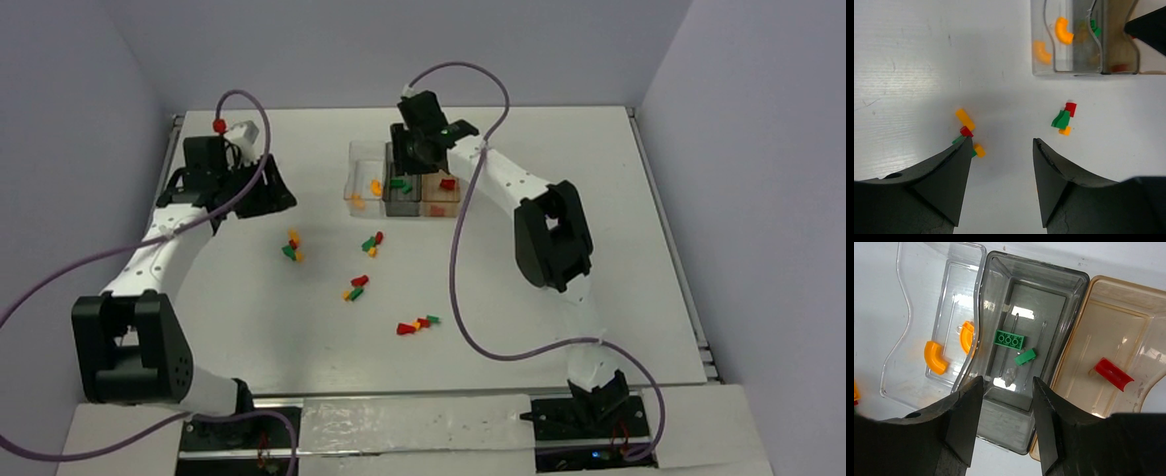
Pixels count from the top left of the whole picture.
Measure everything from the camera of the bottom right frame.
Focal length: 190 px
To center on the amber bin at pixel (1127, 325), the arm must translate right.
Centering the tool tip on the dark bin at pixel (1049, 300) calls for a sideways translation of 4 cm right.
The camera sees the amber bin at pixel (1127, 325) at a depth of 19 cm.
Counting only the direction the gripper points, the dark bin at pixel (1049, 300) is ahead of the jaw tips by 10 cm.
